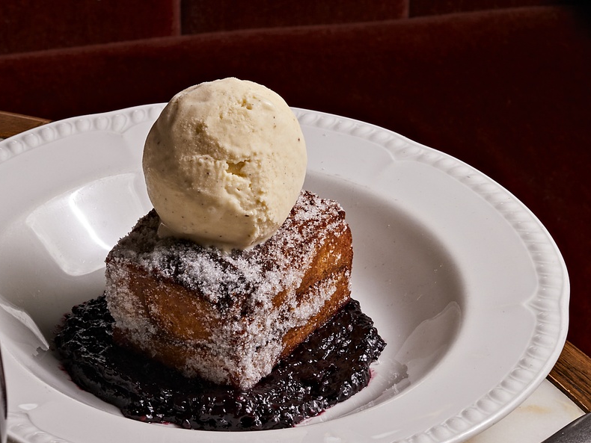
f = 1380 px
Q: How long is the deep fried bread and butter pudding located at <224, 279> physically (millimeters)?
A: 129mm
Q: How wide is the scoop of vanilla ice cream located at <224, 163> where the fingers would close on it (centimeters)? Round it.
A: 6cm
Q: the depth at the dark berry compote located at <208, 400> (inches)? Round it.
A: 20in
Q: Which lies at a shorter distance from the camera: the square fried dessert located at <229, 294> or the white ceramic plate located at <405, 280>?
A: The square fried dessert
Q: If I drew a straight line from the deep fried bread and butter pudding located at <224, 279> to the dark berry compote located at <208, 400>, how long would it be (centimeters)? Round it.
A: 4cm
